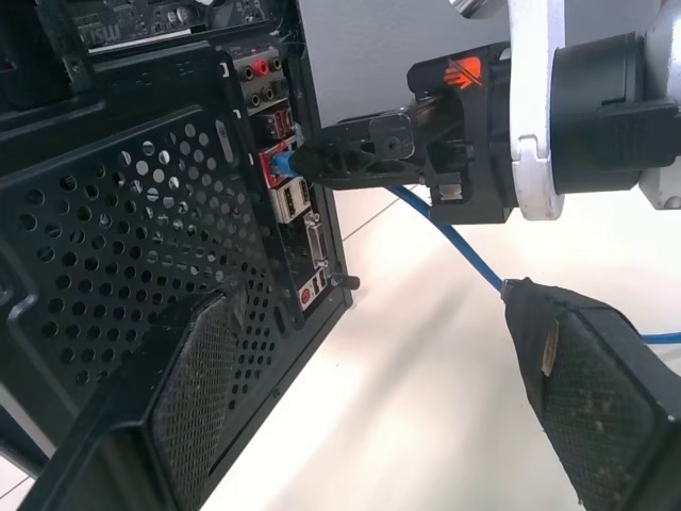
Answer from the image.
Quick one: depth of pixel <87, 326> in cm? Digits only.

13.8

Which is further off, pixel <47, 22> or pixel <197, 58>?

pixel <197, 58>

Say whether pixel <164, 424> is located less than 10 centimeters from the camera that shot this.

Yes

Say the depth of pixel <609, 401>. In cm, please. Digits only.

6.3

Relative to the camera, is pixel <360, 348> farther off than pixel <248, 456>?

Yes

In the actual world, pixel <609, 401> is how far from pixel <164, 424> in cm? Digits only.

6.6

